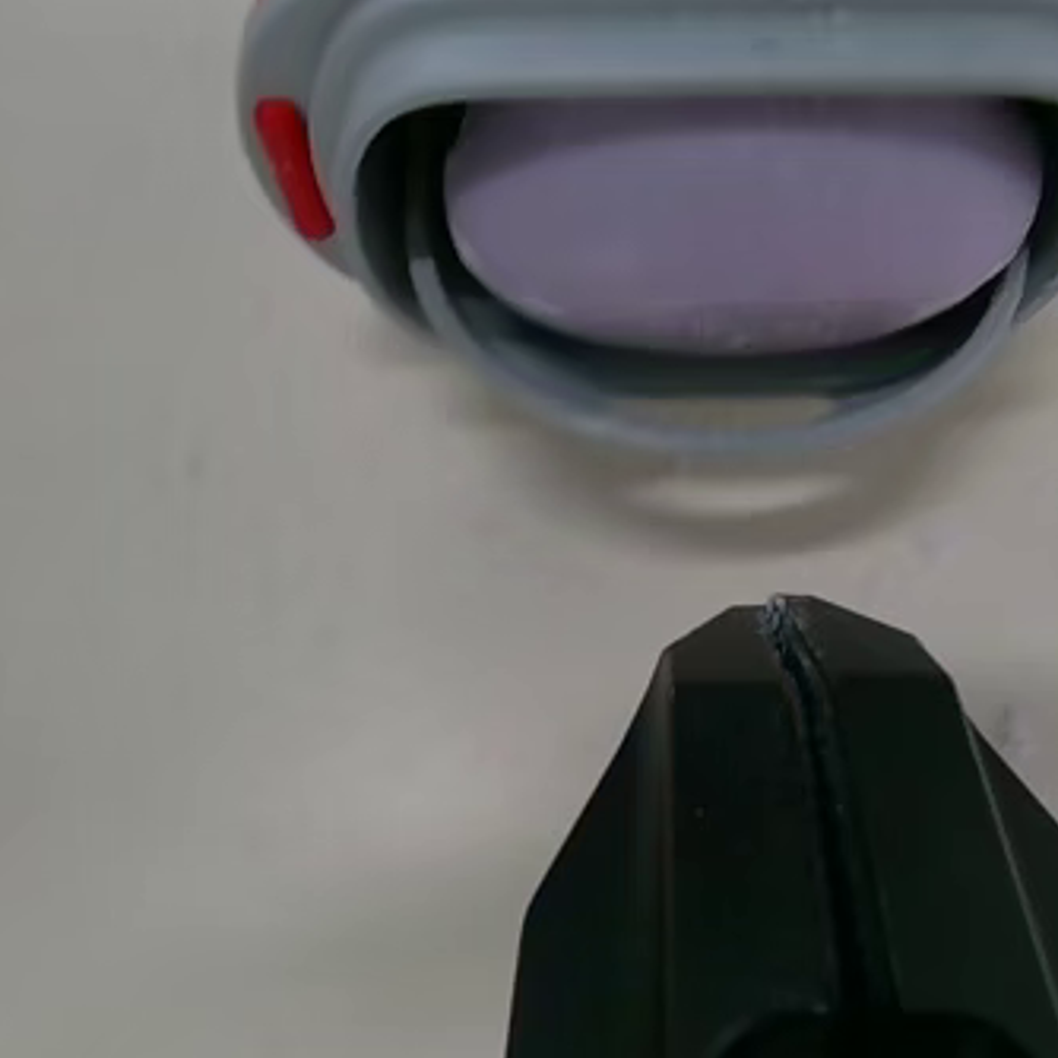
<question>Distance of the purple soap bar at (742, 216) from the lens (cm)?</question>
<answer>~8.4 cm</answer>
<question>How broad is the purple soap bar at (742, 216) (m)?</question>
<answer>~0.018 m</answer>
